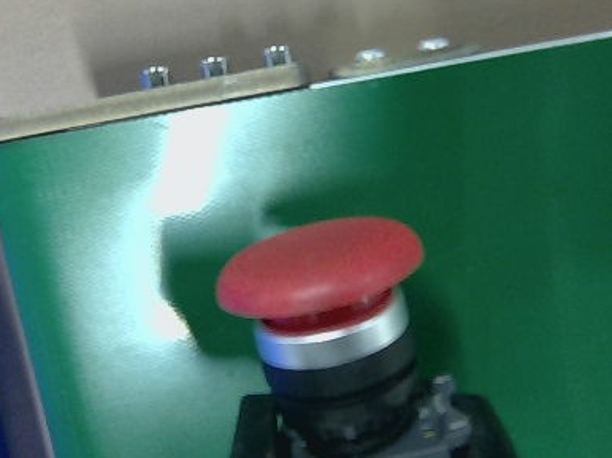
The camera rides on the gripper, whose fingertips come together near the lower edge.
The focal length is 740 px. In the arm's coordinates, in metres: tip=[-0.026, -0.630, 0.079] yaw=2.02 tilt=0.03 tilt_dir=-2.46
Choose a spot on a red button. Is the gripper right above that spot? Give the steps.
Red button: pixel (319, 267)
Spot straight below the gripper: (375, 437)
Offset right in the image ≈ -0.010 m
Offset up in the image ≈ 0.043 m
Image right, in the arm's axes = (cos(yaw), sin(yaw)) = (cos(2.02), sin(2.02)) = (-0.434, 0.901)
Image up, in the arm's axes = (-sin(yaw), cos(yaw)) = (-0.901, -0.434)
Move = offset right × image right + offset up × image up = -0.010 × (-0.434, 0.901) + 0.043 × (-0.901, -0.434) = (-0.034, -0.028) m
New position = tip + move = (-0.026, -0.630) + (-0.034, -0.028) = (-0.060, -0.658) m
Distance to move = √((-0.034)² + (-0.028)²) = 0.044 m
Lined up (within 0.02 m)? 0.044 ≥ 0.02, so no
